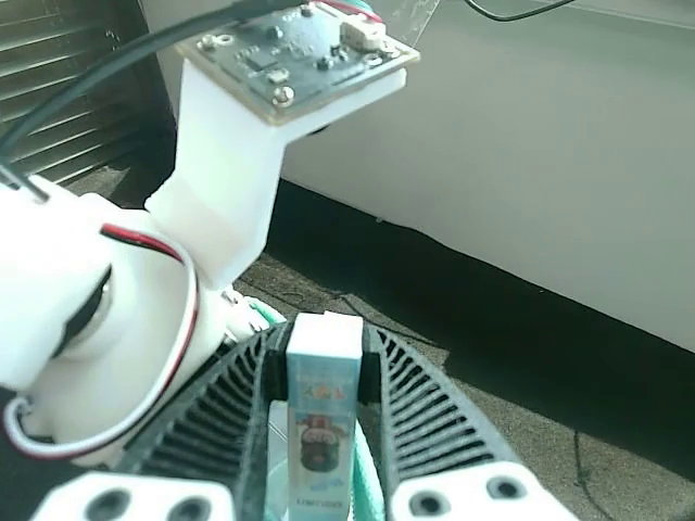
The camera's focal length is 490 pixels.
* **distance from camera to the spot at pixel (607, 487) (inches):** 13
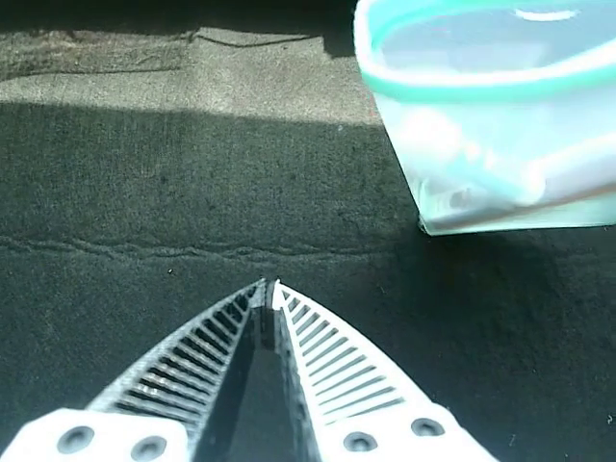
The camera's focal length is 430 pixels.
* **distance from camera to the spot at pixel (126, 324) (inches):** 12
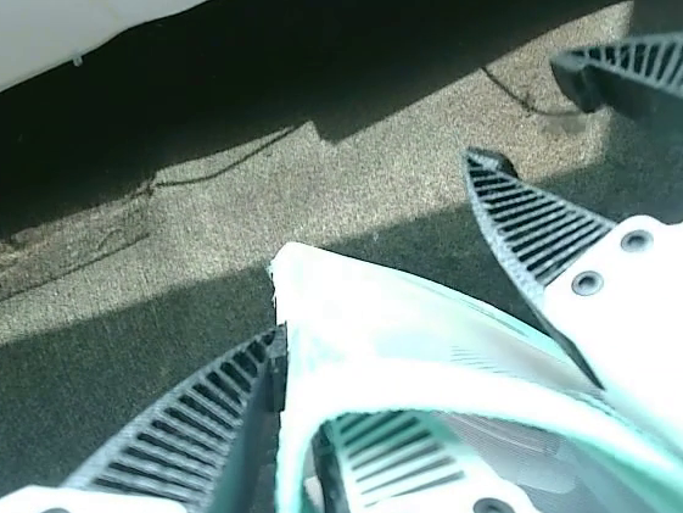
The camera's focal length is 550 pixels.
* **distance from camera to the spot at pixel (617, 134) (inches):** 12
